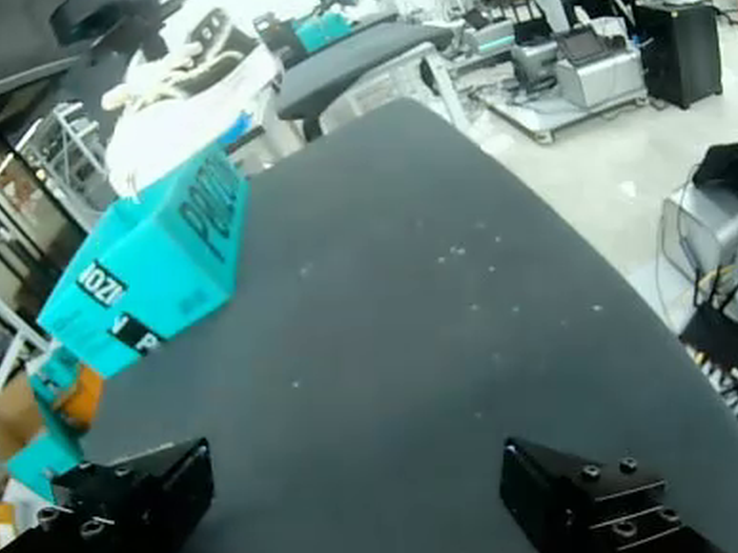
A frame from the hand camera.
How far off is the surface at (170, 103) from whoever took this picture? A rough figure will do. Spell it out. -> Twenty-five centimetres.
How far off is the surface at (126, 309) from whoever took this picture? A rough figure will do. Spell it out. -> Forty-eight centimetres.
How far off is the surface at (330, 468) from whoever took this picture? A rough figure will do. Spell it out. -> Twenty-eight centimetres.
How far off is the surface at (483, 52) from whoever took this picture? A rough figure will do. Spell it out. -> Two hundred seventy-eight centimetres.
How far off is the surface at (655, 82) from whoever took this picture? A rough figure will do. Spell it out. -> One hundred fifty-five centimetres.
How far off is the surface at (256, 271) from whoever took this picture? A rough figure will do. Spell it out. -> Fifty-four centimetres.
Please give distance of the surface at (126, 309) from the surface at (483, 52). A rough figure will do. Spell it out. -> Three hundred twenty centimetres.
